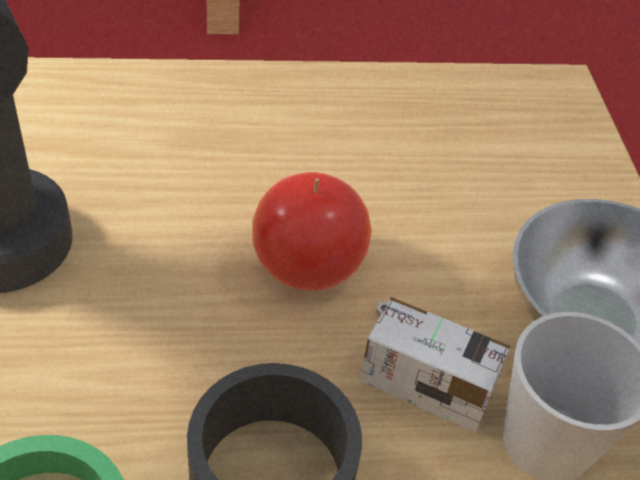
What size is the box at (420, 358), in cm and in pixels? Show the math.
True size ≈ 7.5 cm
Edge pixels: (368, 337), (492, 388)
Apparent size = √((492 - 368)² + (388 - 337)²) = 134 px
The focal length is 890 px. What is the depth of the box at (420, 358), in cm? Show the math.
Depth = focal length × true size / apparent size = 890 × 7.5 / 134 = 49.8 cm
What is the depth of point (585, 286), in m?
0.613
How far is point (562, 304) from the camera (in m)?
0.600
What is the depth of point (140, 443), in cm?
51.0
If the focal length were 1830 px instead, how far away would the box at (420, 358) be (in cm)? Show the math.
Depth = focal length × true size / apparent size = 1830 × 7.5 / 134 = 102.4 cm
